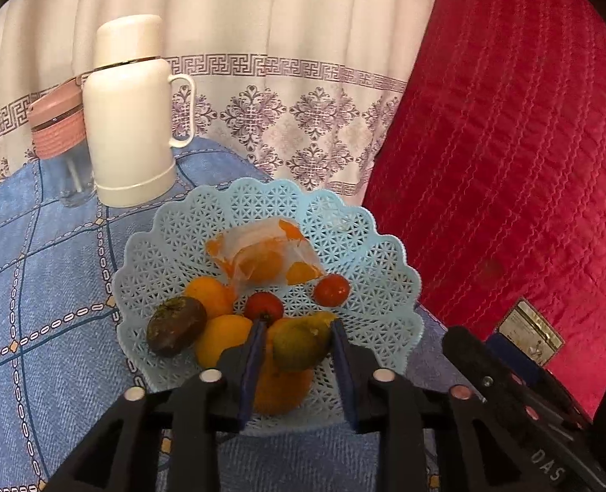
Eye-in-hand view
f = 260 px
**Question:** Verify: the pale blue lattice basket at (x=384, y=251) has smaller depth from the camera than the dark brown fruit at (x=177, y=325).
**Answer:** No

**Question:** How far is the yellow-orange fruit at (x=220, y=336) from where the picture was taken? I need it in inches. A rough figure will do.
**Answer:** Maybe 5 inches.

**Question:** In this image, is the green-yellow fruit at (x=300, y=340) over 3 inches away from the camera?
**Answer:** Yes

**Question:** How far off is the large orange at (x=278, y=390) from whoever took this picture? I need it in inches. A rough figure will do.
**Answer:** I'd say 4 inches.

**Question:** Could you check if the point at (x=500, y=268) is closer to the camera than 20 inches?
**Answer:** No

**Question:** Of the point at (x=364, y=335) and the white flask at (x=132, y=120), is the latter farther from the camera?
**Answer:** Yes

